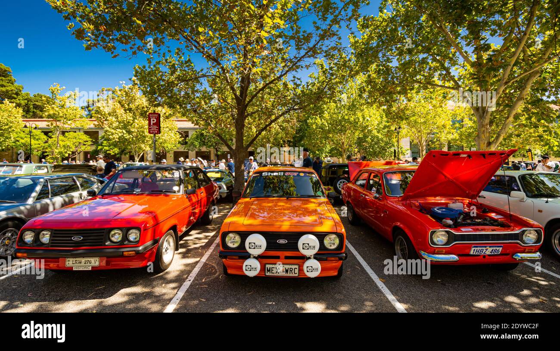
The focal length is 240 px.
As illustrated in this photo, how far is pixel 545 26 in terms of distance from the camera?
247 inches

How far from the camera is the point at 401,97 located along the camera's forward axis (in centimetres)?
1166

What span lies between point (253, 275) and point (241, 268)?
194 mm

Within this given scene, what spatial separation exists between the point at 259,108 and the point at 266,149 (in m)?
24.6

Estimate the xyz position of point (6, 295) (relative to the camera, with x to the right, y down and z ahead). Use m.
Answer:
(-3.74, 1.63, 3.32)

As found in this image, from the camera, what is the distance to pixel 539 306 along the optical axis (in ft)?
10.3

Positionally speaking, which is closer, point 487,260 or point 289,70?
point 487,260

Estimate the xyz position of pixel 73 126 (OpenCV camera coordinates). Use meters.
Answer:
(-21.26, -5.00, 24.97)

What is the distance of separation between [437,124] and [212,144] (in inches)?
1155

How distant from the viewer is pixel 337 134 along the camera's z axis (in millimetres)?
25141

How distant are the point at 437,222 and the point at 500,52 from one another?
279 inches

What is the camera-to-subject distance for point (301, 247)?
3.17 metres

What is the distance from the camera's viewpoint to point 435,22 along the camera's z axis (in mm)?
8258

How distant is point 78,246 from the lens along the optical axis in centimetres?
330

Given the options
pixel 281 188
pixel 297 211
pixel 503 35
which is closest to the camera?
pixel 297 211

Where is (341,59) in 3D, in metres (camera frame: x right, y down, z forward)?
(2.39, -4.51, 9.45)

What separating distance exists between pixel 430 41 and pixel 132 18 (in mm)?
9845

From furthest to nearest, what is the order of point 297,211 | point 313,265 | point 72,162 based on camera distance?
point 72,162 > point 297,211 > point 313,265

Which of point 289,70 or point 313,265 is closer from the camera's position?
point 313,265

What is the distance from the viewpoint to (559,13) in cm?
531

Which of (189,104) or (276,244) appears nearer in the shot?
(276,244)

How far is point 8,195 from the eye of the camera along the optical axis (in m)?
4.90

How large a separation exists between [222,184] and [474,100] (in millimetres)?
9980
